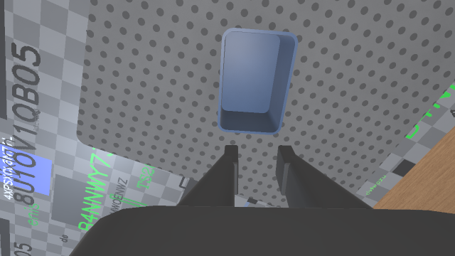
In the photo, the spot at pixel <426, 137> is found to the right of the gripper.
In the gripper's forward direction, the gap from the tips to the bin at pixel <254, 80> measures 15 cm.
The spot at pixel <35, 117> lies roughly 30 cm from the fingertips.
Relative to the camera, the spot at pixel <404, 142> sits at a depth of 27 cm.
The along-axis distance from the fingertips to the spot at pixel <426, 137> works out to 16 cm.
